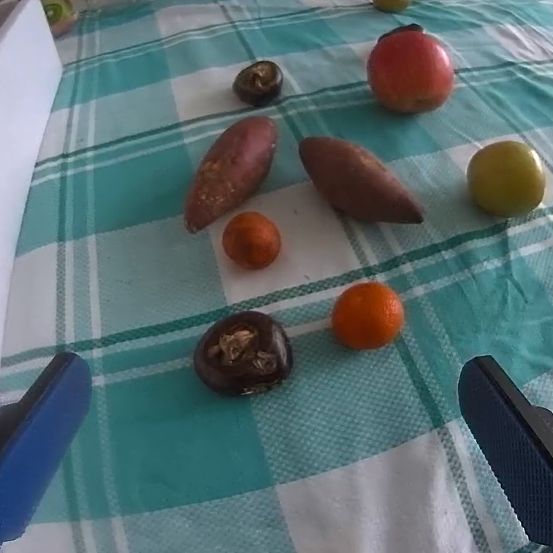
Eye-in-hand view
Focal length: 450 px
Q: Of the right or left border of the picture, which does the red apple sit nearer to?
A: right
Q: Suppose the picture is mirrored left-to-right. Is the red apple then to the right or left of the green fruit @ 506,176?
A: right
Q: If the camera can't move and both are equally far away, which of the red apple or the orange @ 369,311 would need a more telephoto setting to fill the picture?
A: the orange
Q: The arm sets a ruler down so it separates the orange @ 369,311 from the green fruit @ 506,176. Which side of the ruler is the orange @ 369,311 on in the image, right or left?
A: left
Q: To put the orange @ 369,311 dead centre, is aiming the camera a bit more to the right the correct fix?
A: yes
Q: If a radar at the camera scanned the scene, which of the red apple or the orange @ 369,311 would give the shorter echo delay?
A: the orange
